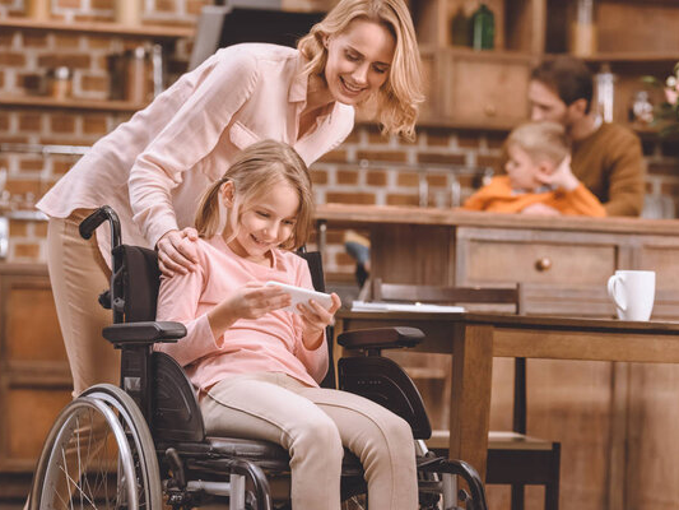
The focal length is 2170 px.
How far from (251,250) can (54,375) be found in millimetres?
3816

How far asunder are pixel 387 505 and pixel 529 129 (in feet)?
14.0

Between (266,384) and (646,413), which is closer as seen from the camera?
(266,384)

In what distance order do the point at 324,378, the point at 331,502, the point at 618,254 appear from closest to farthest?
the point at 331,502
the point at 324,378
the point at 618,254

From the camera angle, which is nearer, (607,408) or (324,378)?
(324,378)

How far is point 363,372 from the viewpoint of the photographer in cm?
392

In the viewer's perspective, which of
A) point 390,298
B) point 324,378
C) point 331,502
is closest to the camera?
point 331,502

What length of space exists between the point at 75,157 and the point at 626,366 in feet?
9.83

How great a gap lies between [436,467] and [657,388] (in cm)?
314

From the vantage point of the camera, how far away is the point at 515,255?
679 cm

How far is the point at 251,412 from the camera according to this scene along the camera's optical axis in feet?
11.1

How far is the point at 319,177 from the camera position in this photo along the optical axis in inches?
355

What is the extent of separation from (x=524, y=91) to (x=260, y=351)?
5.23 meters

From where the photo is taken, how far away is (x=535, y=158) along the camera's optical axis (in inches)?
287

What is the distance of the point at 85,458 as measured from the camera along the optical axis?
4.10 m

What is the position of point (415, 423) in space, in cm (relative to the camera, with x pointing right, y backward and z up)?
(13, -374, -29)

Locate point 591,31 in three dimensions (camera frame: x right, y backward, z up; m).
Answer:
(1.06, -9.08, 0.94)

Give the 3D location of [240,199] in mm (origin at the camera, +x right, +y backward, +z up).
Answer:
(-174, -3803, 97)

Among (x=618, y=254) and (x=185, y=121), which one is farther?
(x=618, y=254)

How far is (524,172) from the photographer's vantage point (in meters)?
7.34

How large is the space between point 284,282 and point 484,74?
4.93 m

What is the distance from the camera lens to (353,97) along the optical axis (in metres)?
4.09

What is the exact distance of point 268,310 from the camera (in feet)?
11.2
